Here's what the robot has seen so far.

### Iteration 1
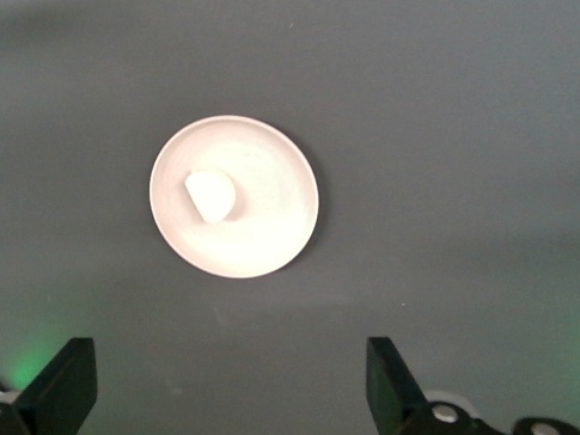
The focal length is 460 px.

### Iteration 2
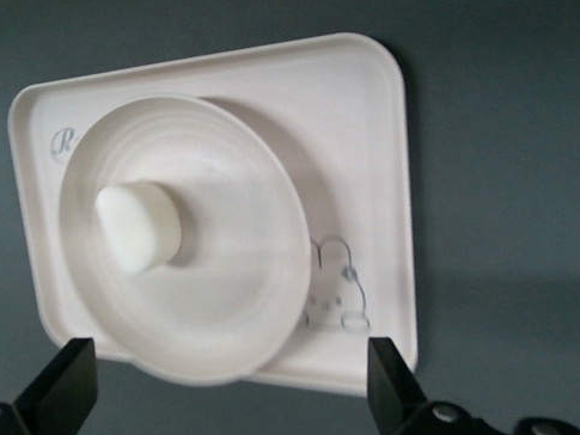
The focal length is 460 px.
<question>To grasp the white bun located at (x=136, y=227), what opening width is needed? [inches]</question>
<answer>approx. 2.0in</answer>
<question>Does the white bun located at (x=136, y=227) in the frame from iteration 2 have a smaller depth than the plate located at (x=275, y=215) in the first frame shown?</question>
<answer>yes</answer>
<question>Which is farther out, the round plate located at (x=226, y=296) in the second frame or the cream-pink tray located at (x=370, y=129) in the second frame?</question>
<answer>the round plate</answer>
